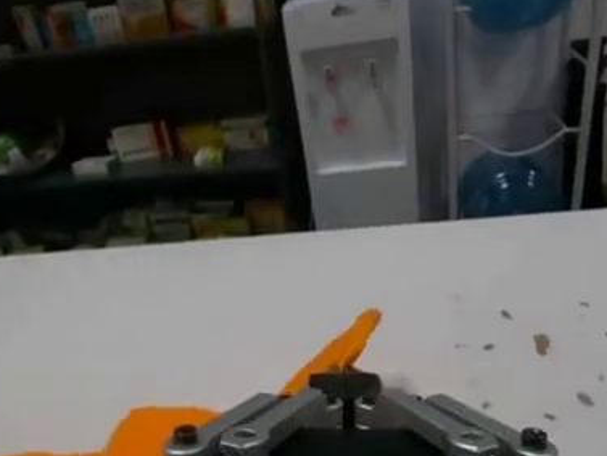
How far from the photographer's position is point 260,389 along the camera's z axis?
0.972ft

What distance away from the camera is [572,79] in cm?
148.4

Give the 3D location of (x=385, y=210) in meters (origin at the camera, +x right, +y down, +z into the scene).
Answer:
(0.226, -0.047, 1.468)

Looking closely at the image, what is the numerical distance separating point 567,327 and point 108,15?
162.9cm

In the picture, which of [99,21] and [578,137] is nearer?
[578,137]

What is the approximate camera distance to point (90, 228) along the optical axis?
6.519 feet

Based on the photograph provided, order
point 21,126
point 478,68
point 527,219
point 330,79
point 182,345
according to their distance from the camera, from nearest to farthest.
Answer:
point 182,345
point 527,219
point 330,79
point 478,68
point 21,126

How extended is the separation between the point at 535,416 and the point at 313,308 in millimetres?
153

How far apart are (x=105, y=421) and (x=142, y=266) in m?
0.168

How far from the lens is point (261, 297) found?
375 millimetres

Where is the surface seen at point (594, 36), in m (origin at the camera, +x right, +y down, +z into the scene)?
(0.657, -0.431, 1.202)

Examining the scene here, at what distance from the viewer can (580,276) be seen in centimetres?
33.8

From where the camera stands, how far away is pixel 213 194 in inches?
73.28

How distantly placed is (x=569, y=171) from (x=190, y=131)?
1130 millimetres

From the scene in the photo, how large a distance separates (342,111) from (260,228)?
0.592 m

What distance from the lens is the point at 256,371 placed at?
31.0 cm

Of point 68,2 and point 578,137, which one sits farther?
point 68,2

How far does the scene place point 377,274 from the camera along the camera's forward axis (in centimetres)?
37.7

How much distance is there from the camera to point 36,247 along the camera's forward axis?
196.6 cm

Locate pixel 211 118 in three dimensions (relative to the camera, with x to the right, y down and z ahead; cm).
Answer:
(-30.1, -35.7, 178.1)

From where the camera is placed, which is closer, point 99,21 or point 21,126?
point 99,21

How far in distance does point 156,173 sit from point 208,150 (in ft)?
0.552

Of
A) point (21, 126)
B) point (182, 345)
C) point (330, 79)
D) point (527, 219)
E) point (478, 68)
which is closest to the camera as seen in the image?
point (182, 345)
